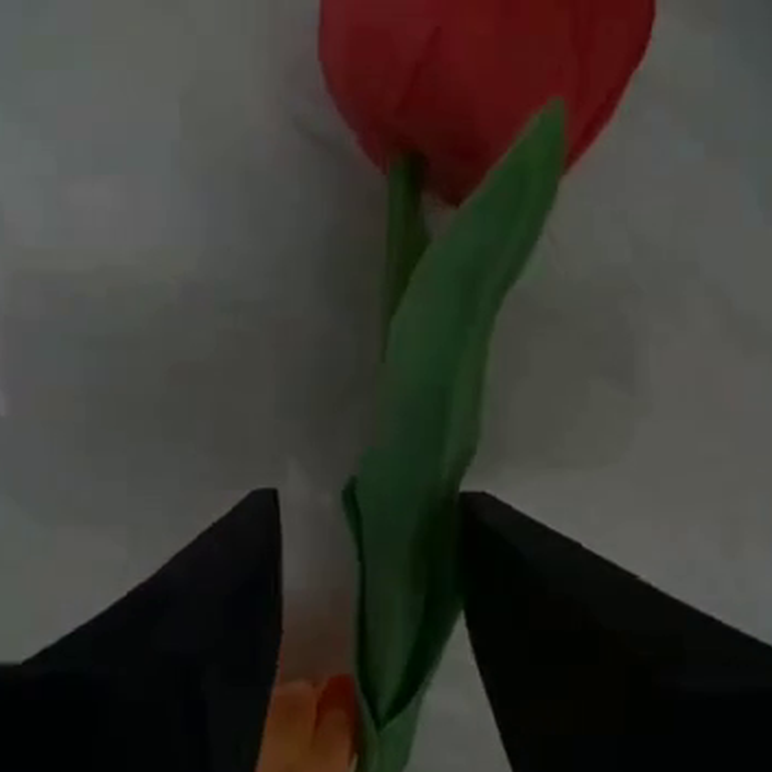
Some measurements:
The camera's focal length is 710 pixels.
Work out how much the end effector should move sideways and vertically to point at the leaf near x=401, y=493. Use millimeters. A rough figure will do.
Right by 2 millimeters and up by 10 millimeters
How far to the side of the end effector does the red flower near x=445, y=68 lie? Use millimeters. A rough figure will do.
Right by 5 millimeters
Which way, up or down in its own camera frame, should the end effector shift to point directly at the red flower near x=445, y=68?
Up
